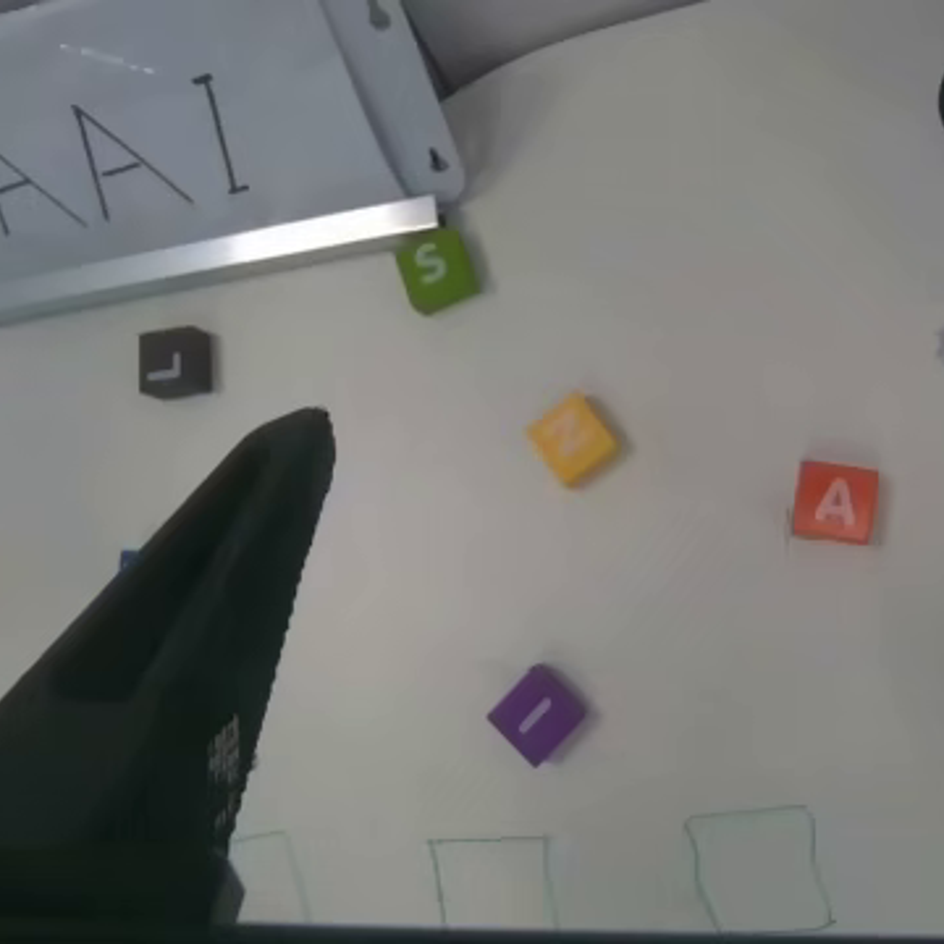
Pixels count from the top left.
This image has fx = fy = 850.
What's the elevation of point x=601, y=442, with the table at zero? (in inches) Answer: Its height is 0.6 inches.
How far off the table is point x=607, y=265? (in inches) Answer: It's 0.0 inches up.
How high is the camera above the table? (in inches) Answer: The camera is at 14.3 inches.
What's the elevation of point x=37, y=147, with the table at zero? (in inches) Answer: Its height is 2.8 inches.
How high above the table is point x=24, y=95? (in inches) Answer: It's 3.6 inches up.
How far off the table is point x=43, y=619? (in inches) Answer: It's 0.0 inches up.
